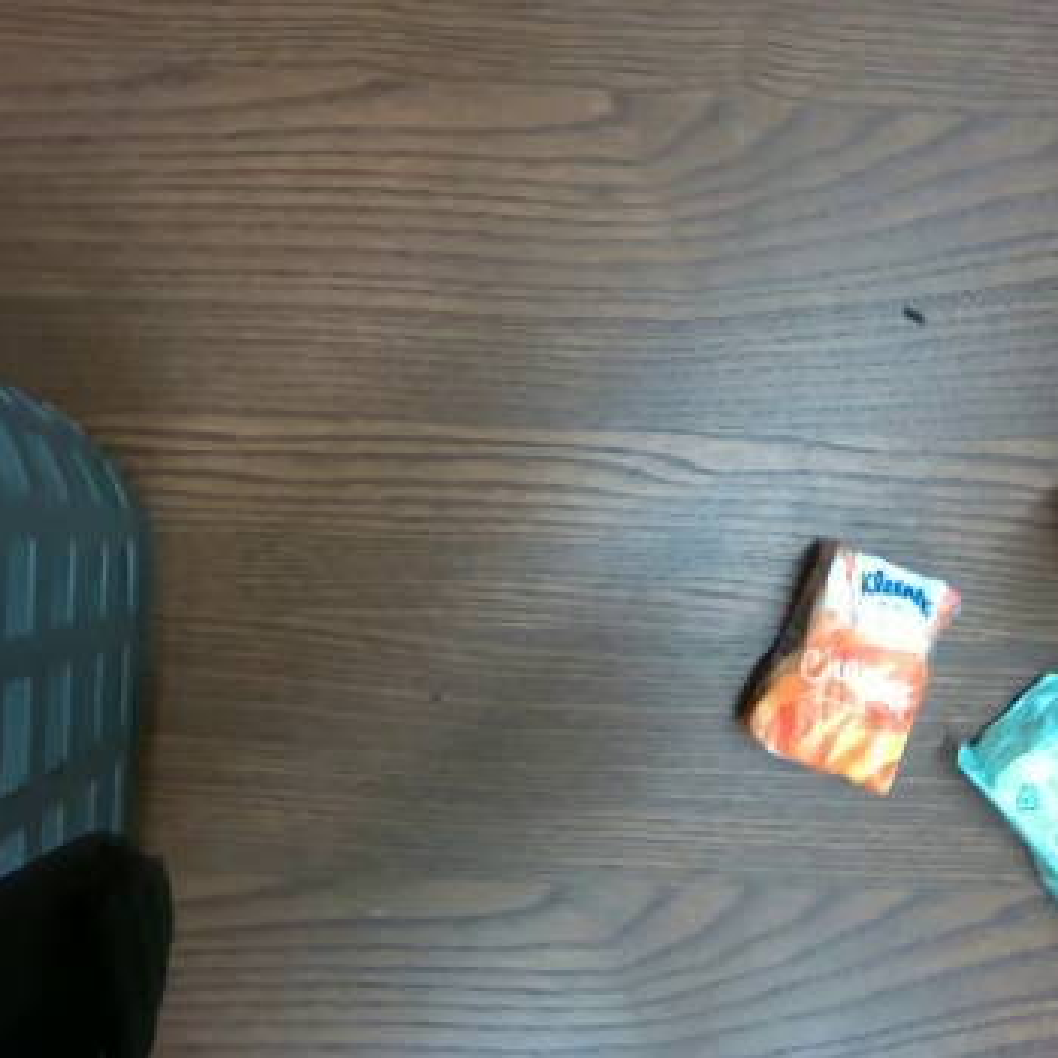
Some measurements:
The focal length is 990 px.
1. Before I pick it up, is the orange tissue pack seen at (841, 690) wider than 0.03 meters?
yes
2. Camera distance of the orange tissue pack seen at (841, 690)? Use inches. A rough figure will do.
13 inches
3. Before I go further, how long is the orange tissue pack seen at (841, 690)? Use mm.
72 millimeters
